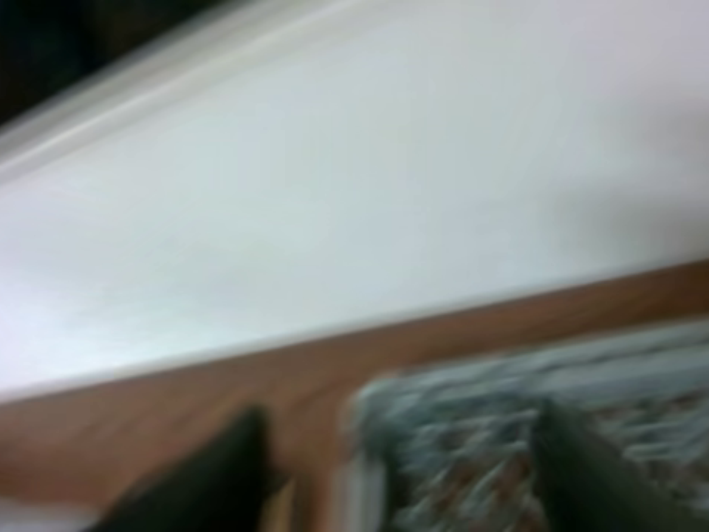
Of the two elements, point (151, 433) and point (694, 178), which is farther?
point (151, 433)

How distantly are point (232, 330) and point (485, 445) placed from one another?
1.330 ft

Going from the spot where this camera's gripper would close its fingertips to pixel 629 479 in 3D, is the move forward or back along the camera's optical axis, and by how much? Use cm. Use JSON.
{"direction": "back", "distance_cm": 3.5}

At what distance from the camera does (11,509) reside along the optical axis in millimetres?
773

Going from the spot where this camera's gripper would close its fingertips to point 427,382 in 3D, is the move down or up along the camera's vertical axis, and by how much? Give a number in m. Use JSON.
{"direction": "down", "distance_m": 0.073}

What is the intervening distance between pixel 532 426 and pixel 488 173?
9.08 inches

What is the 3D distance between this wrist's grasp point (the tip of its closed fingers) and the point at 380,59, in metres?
0.314

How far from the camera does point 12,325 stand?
0.779 metres

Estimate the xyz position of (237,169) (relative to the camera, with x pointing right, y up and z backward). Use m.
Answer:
(-0.107, 0.090, -0.453)

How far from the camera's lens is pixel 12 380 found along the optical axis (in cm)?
96.6

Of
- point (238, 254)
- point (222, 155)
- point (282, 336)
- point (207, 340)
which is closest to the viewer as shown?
point (222, 155)

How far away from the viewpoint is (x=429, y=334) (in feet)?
1.828

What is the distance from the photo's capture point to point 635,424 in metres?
0.377

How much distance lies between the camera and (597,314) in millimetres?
466

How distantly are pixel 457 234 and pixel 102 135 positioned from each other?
1.121 feet

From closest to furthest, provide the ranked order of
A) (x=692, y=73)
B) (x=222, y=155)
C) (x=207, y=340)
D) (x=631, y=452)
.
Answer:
(x=692, y=73) < (x=631, y=452) < (x=222, y=155) < (x=207, y=340)

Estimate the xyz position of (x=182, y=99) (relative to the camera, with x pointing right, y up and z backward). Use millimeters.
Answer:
(-140, 136, -403)

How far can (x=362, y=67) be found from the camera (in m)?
0.355

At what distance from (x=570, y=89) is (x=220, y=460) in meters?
0.361

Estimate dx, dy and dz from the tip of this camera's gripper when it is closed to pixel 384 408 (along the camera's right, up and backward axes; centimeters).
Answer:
(2.0, -9.3, -33.3)

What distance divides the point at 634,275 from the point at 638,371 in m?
0.125

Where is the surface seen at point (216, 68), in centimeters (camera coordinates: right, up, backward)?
(-10.5, 15.2, -37.6)

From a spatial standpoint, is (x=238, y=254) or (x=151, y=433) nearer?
(x=238, y=254)

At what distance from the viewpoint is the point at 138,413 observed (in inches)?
29.52

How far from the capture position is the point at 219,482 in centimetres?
7.1

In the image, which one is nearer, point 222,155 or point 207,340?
point 222,155

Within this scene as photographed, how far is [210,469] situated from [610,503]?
5.4cm
